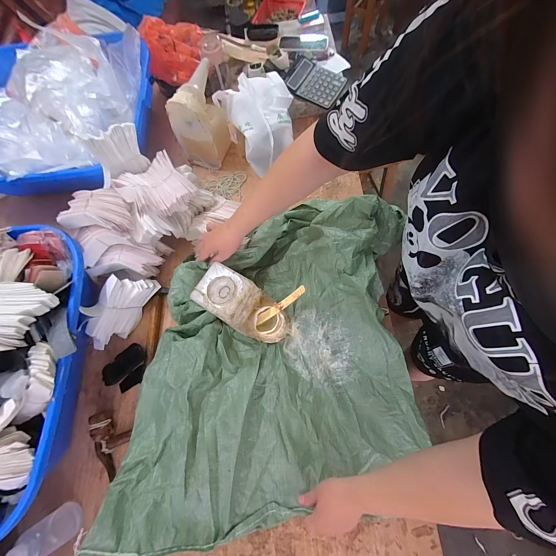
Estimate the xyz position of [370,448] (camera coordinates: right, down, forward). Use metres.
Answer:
(0.185, 0.342, 0.497)

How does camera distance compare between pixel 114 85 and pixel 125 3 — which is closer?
pixel 114 85

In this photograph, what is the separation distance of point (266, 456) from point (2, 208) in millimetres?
1068

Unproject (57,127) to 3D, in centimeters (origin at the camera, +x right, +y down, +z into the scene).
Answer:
(-54.1, -37.0, 60.8)

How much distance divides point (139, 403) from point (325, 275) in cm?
47.8

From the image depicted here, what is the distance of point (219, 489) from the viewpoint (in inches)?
17.75

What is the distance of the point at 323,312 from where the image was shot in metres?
0.562

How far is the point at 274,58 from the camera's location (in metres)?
0.746

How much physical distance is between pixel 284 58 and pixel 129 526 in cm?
116.8

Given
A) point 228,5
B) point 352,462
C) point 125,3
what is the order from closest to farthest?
point 352,462 < point 228,5 < point 125,3

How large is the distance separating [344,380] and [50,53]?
1094 mm

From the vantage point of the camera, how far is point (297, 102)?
75.2 cm

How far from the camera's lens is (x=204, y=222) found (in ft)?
2.068

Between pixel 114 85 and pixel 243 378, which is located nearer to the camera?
pixel 243 378

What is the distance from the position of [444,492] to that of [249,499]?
13.38 inches

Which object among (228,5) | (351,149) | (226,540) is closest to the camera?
(351,149)

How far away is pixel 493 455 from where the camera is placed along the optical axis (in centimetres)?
29.7

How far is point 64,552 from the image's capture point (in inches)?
19.73

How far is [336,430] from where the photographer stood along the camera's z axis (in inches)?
20.81

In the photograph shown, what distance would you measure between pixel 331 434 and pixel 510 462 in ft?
1.032

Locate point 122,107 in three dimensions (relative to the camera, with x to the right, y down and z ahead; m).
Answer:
(-0.410, -0.450, 0.654)

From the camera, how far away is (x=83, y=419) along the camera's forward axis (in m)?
0.581
